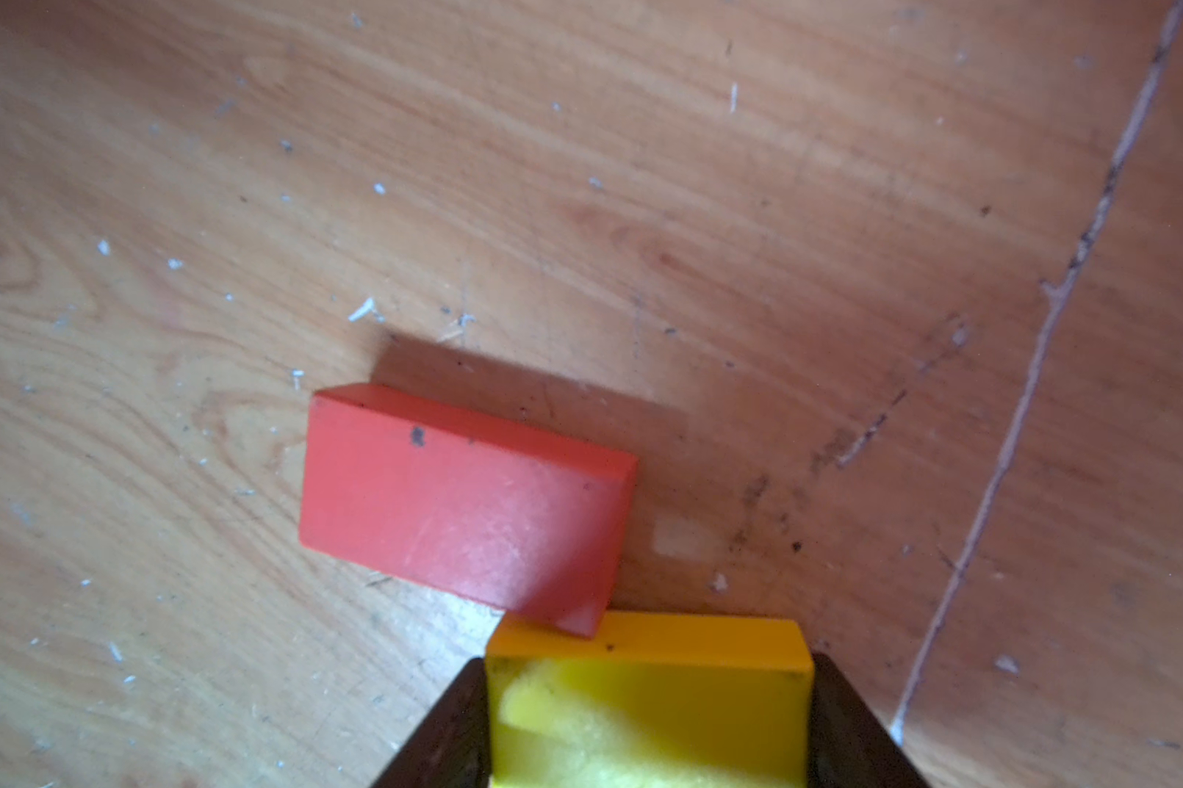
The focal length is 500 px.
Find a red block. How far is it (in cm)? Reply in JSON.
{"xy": [465, 499], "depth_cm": 9.0}
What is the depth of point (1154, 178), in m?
0.082
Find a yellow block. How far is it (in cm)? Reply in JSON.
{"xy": [647, 711], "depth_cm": 8.4}
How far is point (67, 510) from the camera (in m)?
0.128
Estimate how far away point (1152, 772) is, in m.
0.093
